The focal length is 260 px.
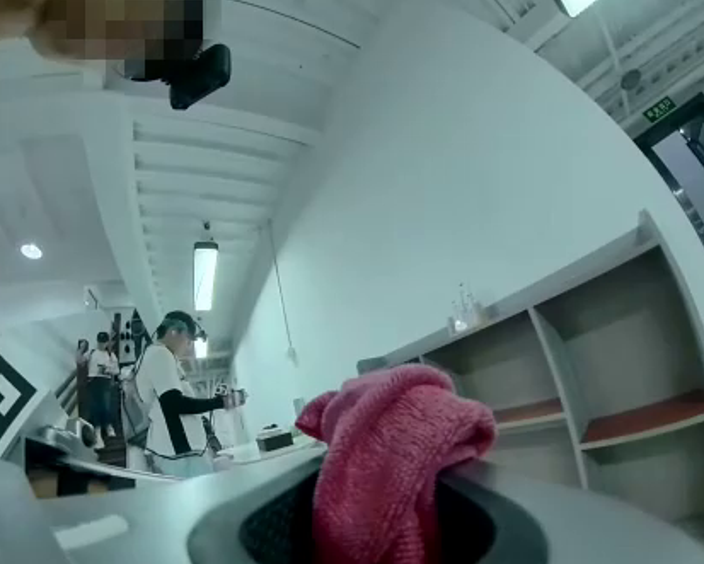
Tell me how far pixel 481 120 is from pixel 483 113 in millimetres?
23

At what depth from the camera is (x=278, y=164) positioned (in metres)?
1.899

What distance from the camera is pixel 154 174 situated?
5.160 ft

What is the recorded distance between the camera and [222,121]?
4.270ft

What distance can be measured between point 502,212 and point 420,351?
430mm

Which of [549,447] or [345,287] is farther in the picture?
[345,287]

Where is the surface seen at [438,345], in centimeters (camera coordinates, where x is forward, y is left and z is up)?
(60.6, -21.7, -15.5)

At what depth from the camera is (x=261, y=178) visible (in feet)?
6.420

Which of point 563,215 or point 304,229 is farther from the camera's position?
point 304,229

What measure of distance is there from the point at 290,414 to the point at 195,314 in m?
2.414

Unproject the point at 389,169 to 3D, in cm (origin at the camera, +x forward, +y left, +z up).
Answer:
(99.4, -14.3, 44.9)

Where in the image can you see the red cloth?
(382, 481)

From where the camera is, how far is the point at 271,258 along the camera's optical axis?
2.236 meters

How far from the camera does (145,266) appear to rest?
2.173 meters

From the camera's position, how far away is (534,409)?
0.432 meters

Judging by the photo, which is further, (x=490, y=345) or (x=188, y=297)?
(x=188, y=297)

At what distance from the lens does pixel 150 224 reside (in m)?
1.919

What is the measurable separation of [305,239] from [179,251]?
1543 millimetres
